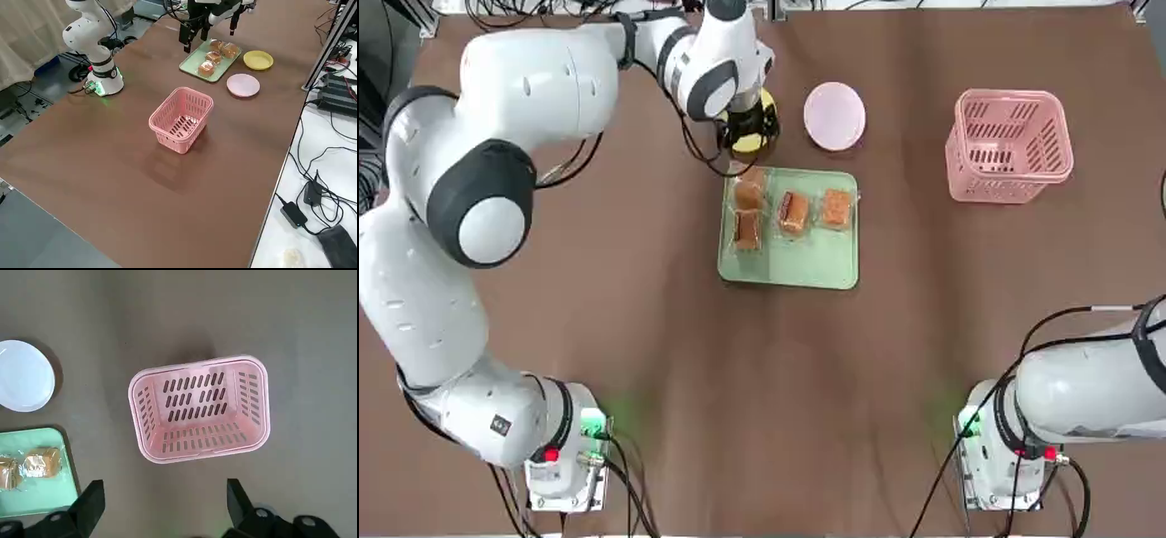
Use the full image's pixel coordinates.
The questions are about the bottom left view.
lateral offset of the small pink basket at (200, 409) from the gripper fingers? right by 6.5 cm
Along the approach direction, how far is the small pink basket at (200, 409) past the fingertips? 43.5 cm
